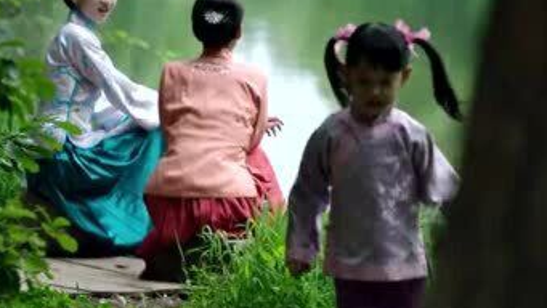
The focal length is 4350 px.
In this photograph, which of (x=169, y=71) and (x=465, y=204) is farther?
(x=169, y=71)

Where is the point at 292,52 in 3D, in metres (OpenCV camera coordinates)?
(0.18, -0.95, 40.72)

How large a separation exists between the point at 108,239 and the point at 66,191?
261mm

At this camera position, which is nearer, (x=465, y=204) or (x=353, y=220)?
(x=465, y=204)

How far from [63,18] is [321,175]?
29.6 meters

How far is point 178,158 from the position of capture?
16056 millimetres

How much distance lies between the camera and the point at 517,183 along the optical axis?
19.8ft

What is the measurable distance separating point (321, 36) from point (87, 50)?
2592 centimetres

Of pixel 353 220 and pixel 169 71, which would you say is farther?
pixel 169 71

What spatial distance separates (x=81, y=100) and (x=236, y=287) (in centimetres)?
310

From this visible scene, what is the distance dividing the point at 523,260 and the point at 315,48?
1383 inches

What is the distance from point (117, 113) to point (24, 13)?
787 inches

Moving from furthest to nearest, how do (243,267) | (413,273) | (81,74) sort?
(81,74), (243,267), (413,273)

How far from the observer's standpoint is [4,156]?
38.6ft

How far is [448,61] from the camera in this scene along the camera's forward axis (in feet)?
127

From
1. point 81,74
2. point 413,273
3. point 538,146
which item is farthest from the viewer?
point 81,74

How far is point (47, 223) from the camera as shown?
9824 mm

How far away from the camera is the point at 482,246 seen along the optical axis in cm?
609

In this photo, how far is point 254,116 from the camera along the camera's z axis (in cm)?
1638

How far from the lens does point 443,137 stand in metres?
28.0

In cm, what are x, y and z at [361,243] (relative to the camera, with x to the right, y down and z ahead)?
(23, 23, 1110)

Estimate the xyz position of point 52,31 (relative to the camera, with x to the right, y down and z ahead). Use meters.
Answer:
(-1.92, -1.06, 37.72)

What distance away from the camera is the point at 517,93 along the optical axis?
6002 millimetres
